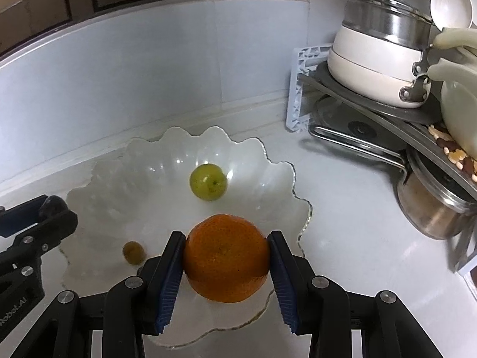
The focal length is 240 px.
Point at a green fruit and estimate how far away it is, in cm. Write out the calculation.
Location: (208, 182)
Opposite edges: (195, 168), (222, 196)
Size in pixels = √((222 − 195)² + (196 − 168)²) = 39 px
Actual size ≈ 5.0 cm
Depth = focal length × actual size ÷ size in pixels = 240 × 5.0 ÷ 39 = 30.8 cm
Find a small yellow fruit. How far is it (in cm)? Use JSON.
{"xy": [133, 251], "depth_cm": 24.5}
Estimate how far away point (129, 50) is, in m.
0.288
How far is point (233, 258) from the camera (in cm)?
9.9
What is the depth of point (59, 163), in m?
0.335
